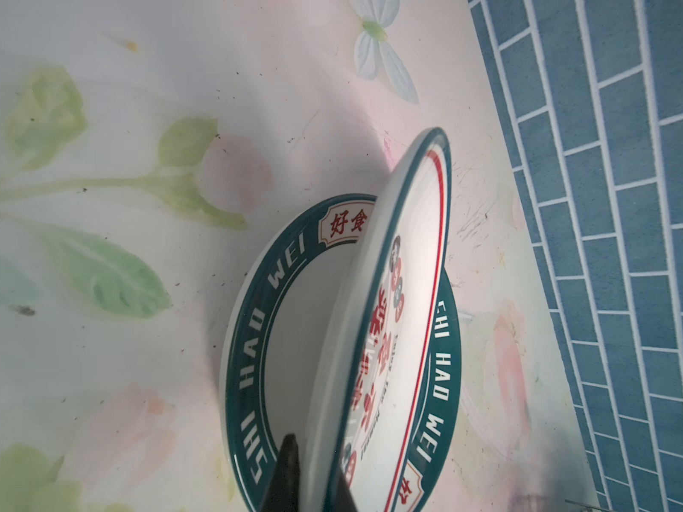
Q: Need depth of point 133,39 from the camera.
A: 13.1 cm
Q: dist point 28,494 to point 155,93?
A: 16.4 cm
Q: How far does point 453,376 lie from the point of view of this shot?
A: 23.3 cm
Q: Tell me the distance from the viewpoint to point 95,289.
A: 10.7 cm
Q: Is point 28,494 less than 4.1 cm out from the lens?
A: no
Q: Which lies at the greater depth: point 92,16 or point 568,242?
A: point 568,242
